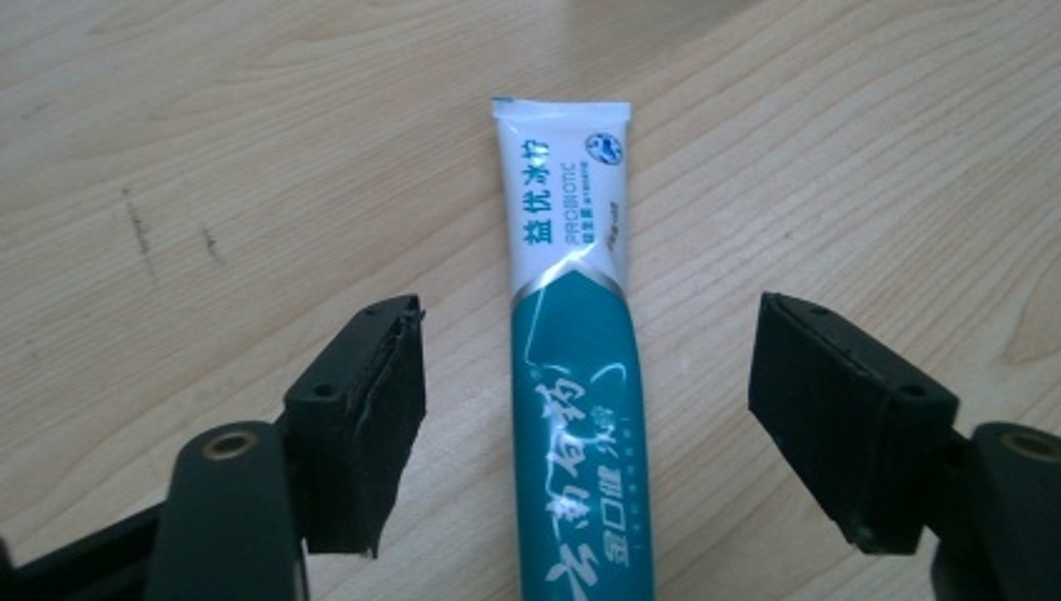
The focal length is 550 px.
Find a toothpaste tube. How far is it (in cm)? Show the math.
Pixel: (576, 376)
Opposite edges: (512, 352), (637, 345)
Size in pixels = √((637 - 512)² + (352 - 345)²) = 125 px
Physical size ≈ 3.4 cm
Depth = focal length × physical size / size in pixels = 550 × 3.4 / 125 = 15.0 cm
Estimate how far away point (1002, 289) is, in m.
0.162
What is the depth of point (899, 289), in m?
0.165
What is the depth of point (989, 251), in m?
0.166
